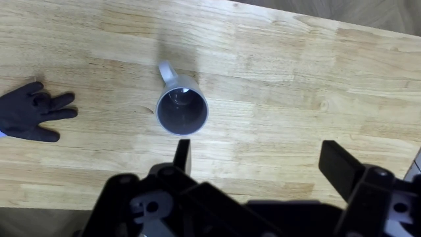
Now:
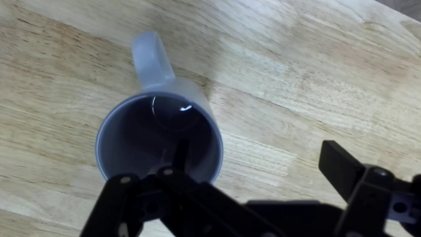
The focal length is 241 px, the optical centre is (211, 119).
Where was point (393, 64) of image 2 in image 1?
[296, 40]
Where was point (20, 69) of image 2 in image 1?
[94, 89]
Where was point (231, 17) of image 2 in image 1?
[200, 36]
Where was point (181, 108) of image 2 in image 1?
[184, 91]
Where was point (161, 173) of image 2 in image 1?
on the gripper
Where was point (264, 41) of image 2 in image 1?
[221, 44]
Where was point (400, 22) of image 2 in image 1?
[293, 17]
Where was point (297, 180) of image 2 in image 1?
[259, 117]
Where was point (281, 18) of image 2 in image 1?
[227, 30]
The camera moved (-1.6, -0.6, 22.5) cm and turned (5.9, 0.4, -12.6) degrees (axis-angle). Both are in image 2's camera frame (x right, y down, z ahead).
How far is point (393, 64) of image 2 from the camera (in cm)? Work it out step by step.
In image 1: (296, 40)
Lens distortion: small
With the camera's turn undone = (296, 40) rotated by (-5.9, -0.4, 12.6) degrees = (304, 86)
Disparity in x = 304 − 393 = -89 px
Pixels from centre = 304 − 211 = 93 px
Depth = (focal length × move right − pixels from centre × move ahead) ÷ disparity = (241 × (-1.6) − 93 × 22.5) ÷ (-89) = (-385.6 − 2092.5) ÷ (-89) = -2478.1 ÷ (-89) = 27.8 cm
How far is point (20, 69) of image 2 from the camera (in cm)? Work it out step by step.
In image 1: (94, 89)
Lens distortion: small
With the camera's turn undone = (94, 89) rotated by (-5.9, -0.4, 12.6) degrees = (100, 89)
Disparity in x = 100 − 20 = 80 px
Pixels from centre = 100 − 211 = -111 px
Depth = (focal length × move right − pixels from centre × move ahead) ÷ disparity = (241 × (-1.6) − (-111) × 22.5) ÷ 80 = (-385.6 − (-2497.5)) ÷ 80 = 2111.9 ÷ 80 = 26.4 cm
